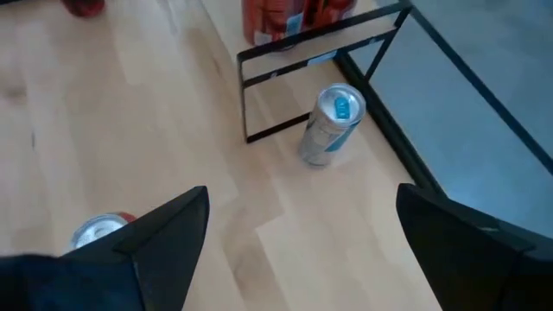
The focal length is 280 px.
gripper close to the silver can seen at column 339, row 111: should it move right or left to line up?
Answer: right
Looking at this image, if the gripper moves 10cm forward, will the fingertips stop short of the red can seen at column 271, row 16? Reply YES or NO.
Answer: YES
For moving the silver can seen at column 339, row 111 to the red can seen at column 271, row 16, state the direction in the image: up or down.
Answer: up
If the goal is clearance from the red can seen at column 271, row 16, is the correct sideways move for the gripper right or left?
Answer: right
